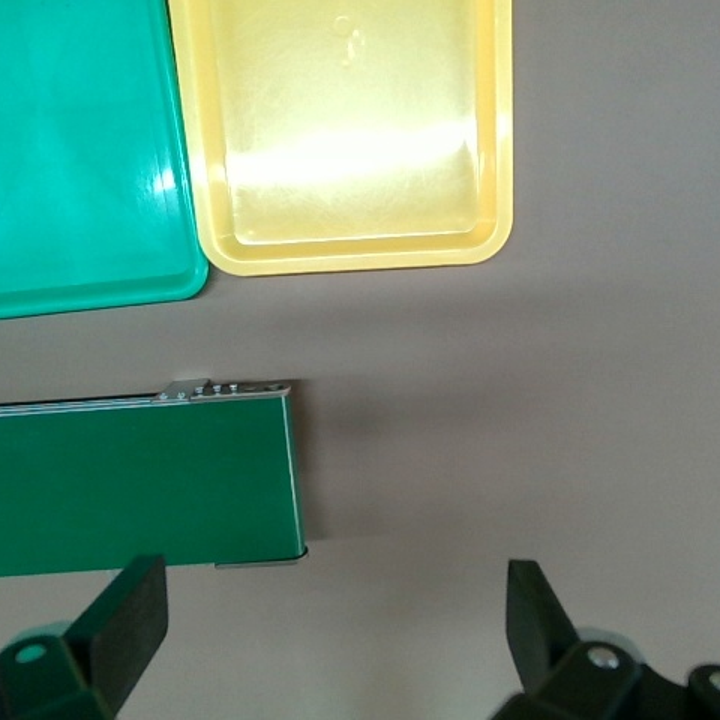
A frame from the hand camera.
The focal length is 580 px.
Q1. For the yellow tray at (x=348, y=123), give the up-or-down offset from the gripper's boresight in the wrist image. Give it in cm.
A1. Up: 22.3 cm.

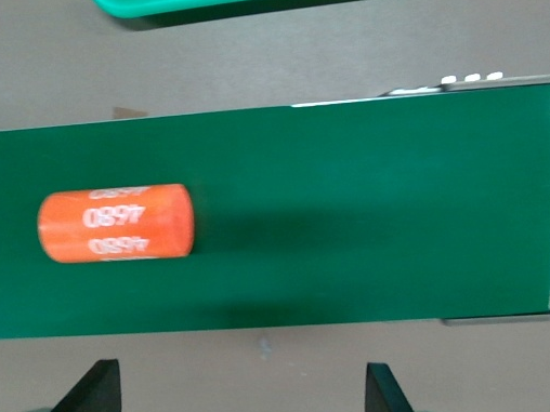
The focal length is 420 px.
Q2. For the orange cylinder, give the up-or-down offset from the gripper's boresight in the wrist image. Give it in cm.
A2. Up: 4.9 cm.

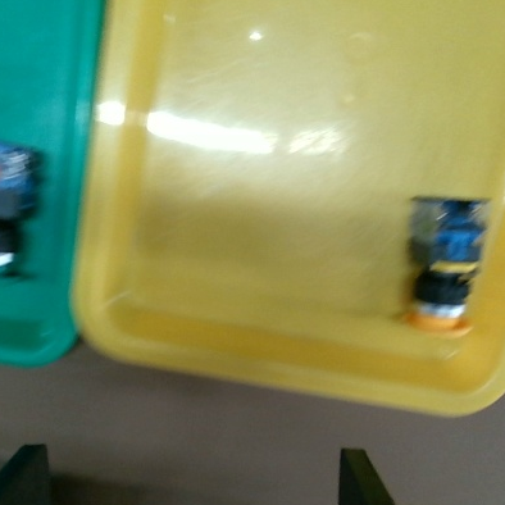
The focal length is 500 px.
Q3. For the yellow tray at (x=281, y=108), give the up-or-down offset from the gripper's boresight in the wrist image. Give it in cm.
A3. Up: 14.3 cm.

